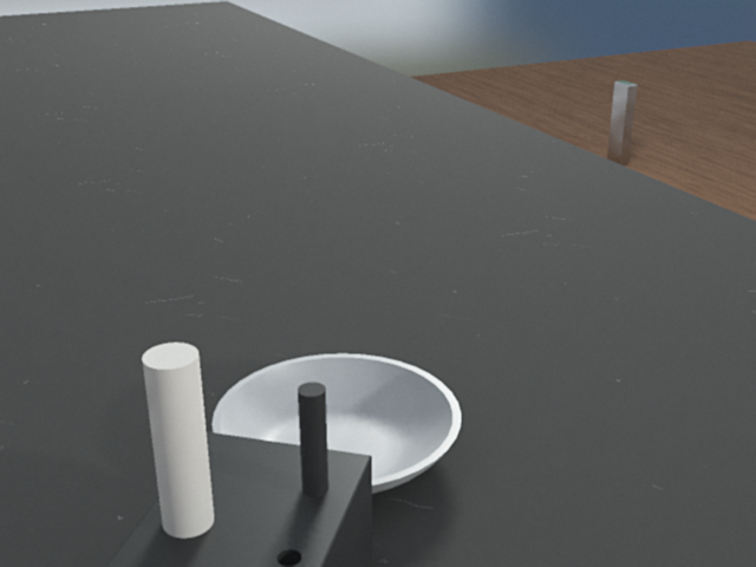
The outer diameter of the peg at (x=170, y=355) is 1.5 centimetres.
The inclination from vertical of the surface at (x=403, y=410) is 56°.
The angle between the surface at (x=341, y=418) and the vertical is 90°.
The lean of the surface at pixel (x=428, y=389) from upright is 34°.
